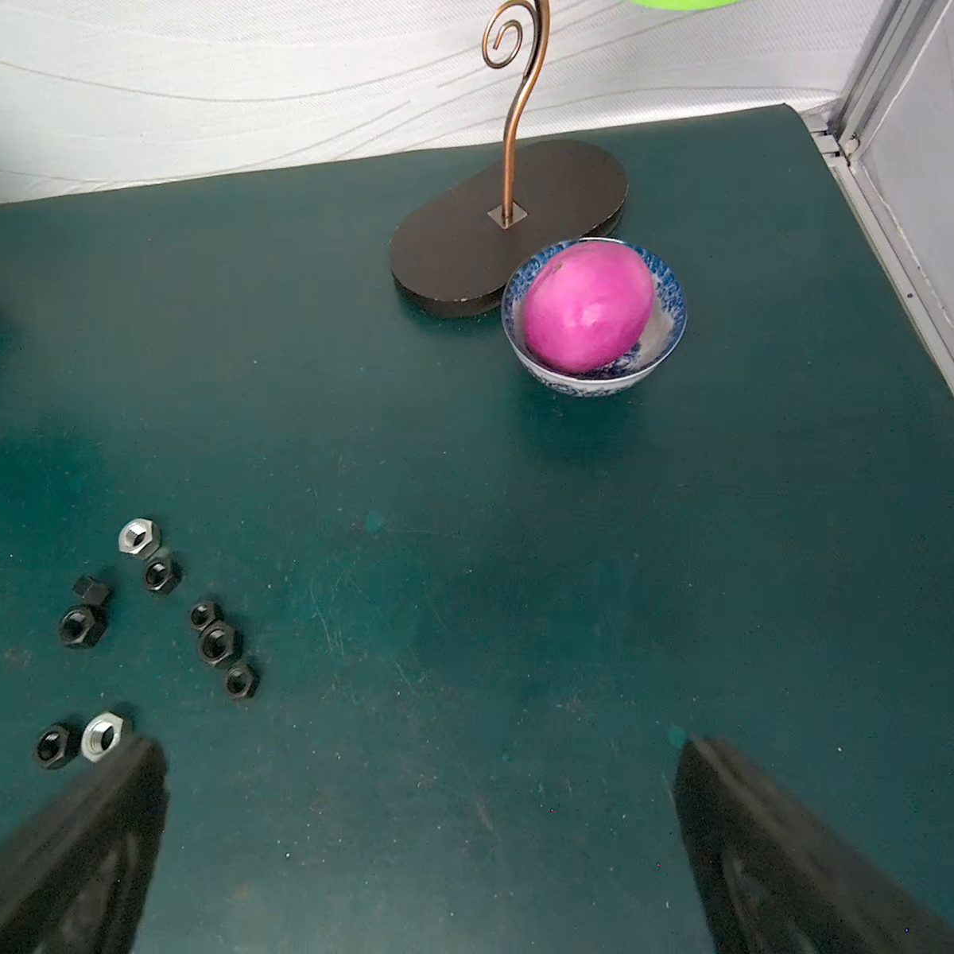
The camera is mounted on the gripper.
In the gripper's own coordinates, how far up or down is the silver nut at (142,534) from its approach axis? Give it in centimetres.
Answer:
down by 12.5 centimetres
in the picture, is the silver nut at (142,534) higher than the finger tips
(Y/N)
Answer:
Y
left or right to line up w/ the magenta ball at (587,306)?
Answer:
right
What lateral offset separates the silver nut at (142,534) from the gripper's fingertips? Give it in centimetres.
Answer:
left by 19.4 centimetres
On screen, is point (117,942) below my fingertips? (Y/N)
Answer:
Y
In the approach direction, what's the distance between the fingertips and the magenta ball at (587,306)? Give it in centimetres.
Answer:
about 27.9 centimetres
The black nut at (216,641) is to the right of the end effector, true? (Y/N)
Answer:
N
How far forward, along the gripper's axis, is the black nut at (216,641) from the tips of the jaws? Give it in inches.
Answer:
about 7.7 inches
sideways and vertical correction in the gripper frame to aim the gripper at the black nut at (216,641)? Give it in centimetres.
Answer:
left by 12.4 centimetres and down by 15.7 centimetres
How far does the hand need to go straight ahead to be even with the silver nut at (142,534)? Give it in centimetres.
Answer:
about 26.0 centimetres
